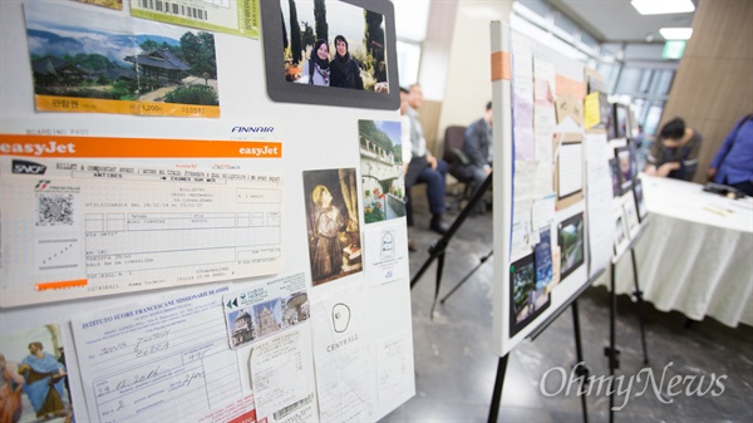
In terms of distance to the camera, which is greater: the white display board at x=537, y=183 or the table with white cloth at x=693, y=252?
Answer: table with white cloth
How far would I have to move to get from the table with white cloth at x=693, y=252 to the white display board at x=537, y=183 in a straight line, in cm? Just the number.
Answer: 165.7
